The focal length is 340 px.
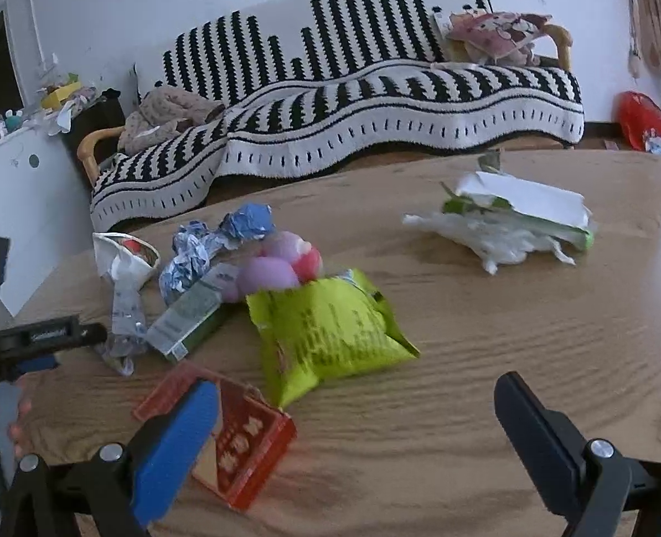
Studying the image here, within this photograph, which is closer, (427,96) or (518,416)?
(518,416)

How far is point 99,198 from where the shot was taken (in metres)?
0.935

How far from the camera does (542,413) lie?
0.073 meters

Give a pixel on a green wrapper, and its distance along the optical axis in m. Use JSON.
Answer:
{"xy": [328, 332], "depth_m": 0.167}

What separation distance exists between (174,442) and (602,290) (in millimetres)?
258

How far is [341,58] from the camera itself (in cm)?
116.8

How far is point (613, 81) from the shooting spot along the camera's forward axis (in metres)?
1.268

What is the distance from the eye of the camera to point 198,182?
0.909 metres

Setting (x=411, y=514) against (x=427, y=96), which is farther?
(x=427, y=96)

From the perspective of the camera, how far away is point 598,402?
0.127 meters

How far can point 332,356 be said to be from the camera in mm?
166

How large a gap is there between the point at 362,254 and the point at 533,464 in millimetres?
224

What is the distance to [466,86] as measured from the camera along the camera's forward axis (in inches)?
30.58

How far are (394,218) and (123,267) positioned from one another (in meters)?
0.280

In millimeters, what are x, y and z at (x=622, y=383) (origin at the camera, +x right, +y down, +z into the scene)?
(162, 63, 128)

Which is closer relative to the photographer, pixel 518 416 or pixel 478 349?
pixel 518 416

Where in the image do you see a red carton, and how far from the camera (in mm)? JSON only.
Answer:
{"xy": [245, 443], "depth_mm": 144}

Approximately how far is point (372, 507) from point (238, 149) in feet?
2.898

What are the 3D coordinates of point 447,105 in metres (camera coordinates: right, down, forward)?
(0.301, -0.437, 0.788)
